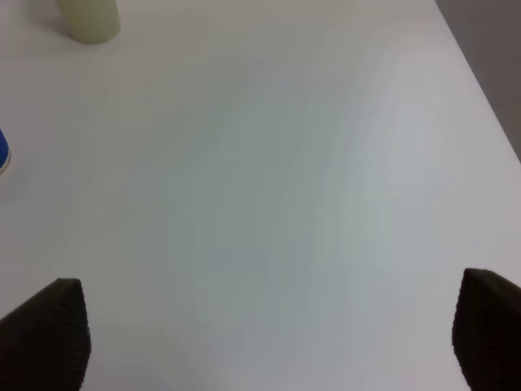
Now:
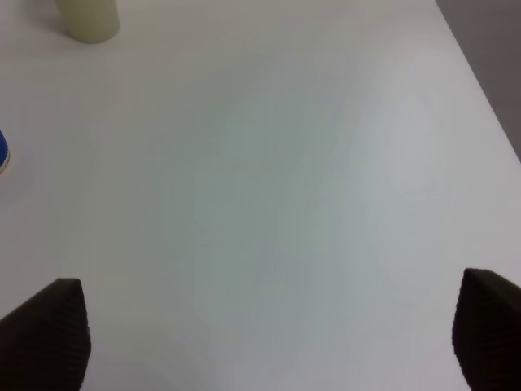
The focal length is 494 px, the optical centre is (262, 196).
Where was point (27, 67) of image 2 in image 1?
[27, 67]
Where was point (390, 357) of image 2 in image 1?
[389, 357]
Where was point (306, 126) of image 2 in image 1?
[306, 126]
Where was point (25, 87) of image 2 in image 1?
[25, 88]
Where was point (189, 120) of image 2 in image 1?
[189, 120]
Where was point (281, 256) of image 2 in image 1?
[281, 256]
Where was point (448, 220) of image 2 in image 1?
[447, 220]
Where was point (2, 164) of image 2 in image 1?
[2, 165]
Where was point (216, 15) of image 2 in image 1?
[216, 16]
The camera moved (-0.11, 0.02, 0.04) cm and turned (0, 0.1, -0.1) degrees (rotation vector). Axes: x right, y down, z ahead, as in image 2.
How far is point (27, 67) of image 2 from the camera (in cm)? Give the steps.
In image 1: (27, 67)
Lens distortion: small
With the camera's turn undone = (27, 67) rotated by (0, -0.1, 0.1) degrees = (26, 66)
Shift in x = 26 - 27 = -1 px, too small to triangulate
Estimated depth ≈ 49.1 cm
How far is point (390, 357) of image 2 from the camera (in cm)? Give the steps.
In image 1: (389, 357)
Lens distortion: small
With the camera's turn undone = (389, 357) rotated by (0, -0.1, 0.1) degrees = (388, 357)
Shift in x = 388 - 390 = -2 px, too small to triangulate
Estimated depth ≈ 32.4 cm
